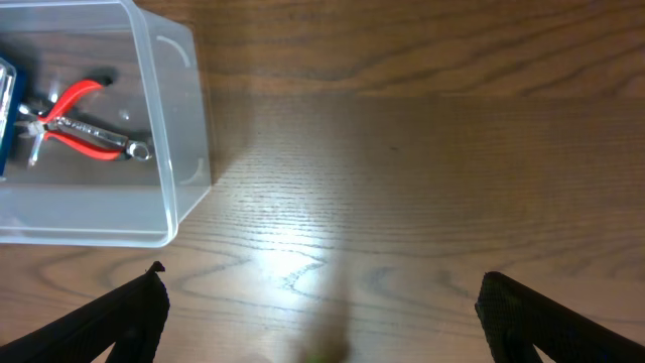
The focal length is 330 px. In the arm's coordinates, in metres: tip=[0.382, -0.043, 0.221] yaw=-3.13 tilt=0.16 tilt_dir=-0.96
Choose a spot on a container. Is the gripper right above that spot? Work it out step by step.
Container: at (79, 201)
Going straight down, the gripper lands at: (343, 147)
Error right in the image ≈ -0.281 m
Error up in the image ≈ -0.064 m
Image right, in the arm's axes = (cos(yaw), sin(yaw)) = (cos(-3.13), sin(-3.13)) = (-1.000, -0.012)
Image up, in the arm's axes = (-sin(yaw), cos(yaw)) = (0.012, -1.000)
Move = error right × image right + error up × image up = -0.281 × (-1.000, -0.012) + (-0.064) × (0.012, -1.000) = (0.280, 0.067) m
Goal = tip + move = (0.382, -0.043) + (0.280, 0.067) = (0.662, 0.024) m
Distance to move = √(0.280² + 0.067²) = 0.288 m
Lined up (within 0.02 m)? 0.288 ≥ 0.02, so no
